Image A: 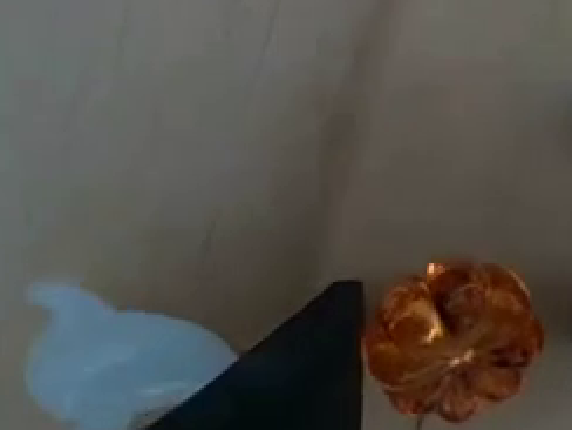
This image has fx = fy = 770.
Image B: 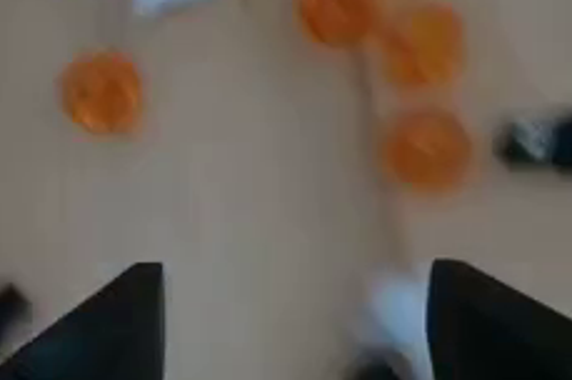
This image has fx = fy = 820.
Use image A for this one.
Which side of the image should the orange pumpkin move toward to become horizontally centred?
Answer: left
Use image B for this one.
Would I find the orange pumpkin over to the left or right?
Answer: left
